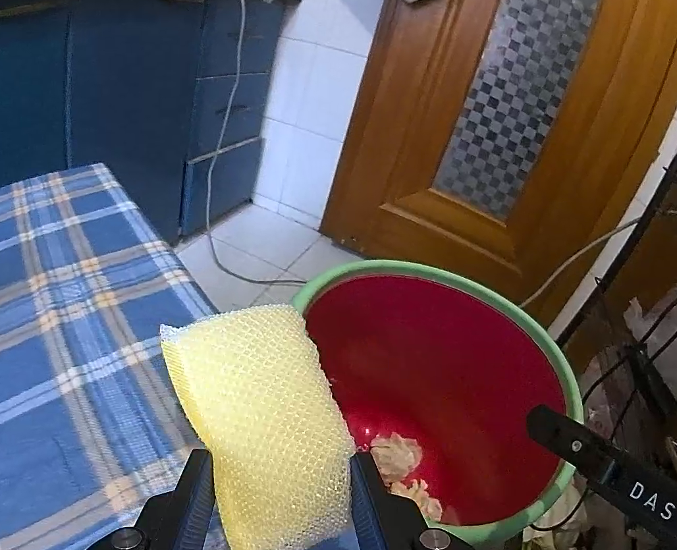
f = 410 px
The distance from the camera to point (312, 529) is 106 mm.
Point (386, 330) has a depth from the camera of 403 mm.
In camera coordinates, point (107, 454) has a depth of 142 mm.
